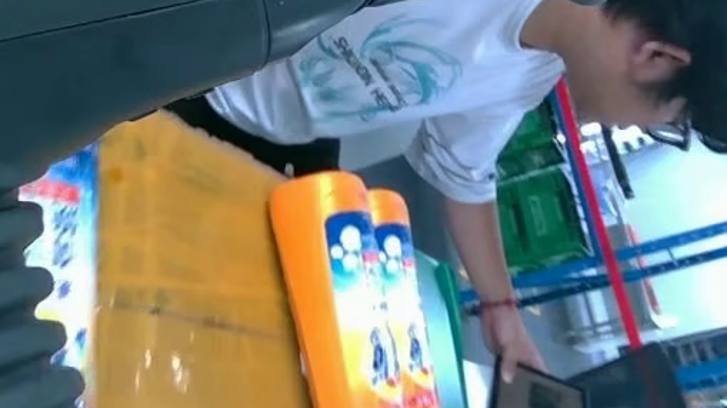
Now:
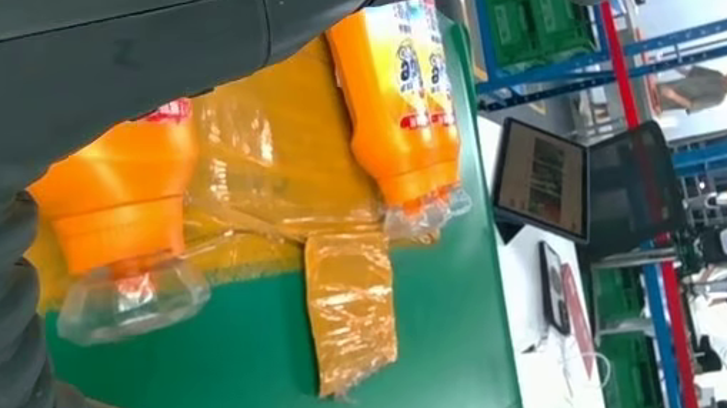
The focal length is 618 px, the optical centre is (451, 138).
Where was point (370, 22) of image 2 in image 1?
[340, 302]
